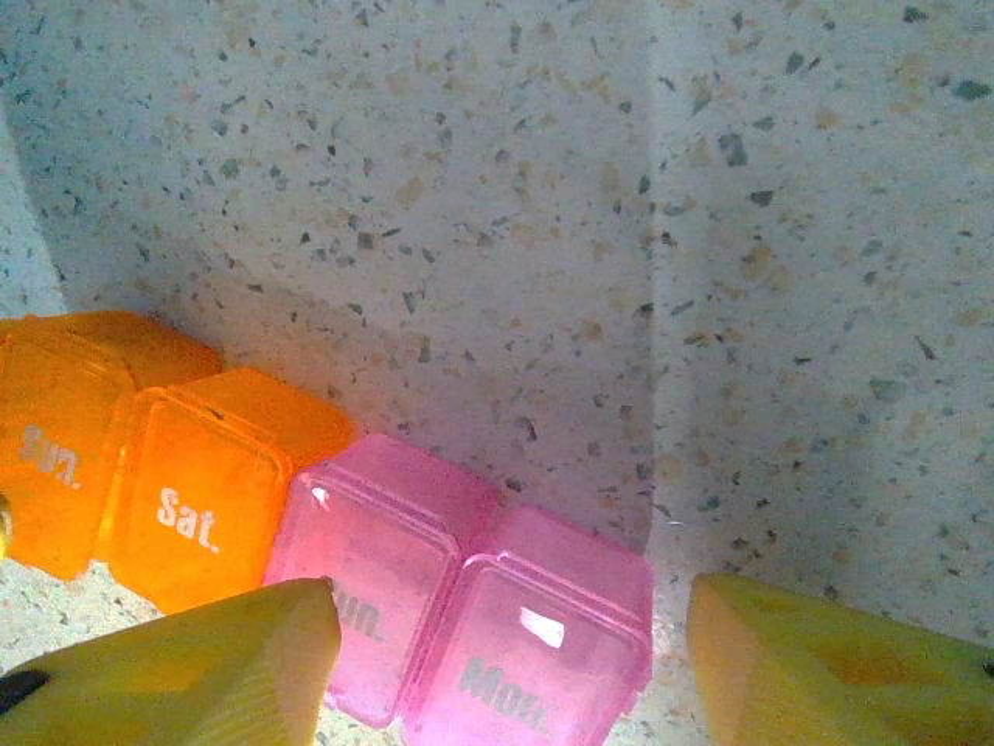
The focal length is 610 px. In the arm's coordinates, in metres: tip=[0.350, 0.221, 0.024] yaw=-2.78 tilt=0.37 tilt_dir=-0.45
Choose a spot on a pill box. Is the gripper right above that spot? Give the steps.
Pill box: at (381, 519)
Going straight down, the gripper lands at: (508, 605)
Gap right in the image ≈ -0.016 m
Gap up in the image ≈ 0.015 m
Image right, in the arm's axes = (cos(yaw), sin(yaw)) = (cos(-2.78), sin(-2.78)) = (-0.935, -0.354)
Image up, in the arm's axes = (-sin(yaw), cos(yaw)) = (0.354, -0.935)
Move = gap right × image right + gap up × image up = -0.016 × (-0.935, -0.354) + 0.015 × (0.354, -0.935) = (0.020, -0.008) m
Goal = tip + move = (0.350, 0.221) + (0.020, -0.008) = (0.370, 0.213) m
Distance to move = √(0.020² + (-0.008)²) = 0.022 m
Lined up (within 0.02 m)? 0.022 ≥ 0.02, so no
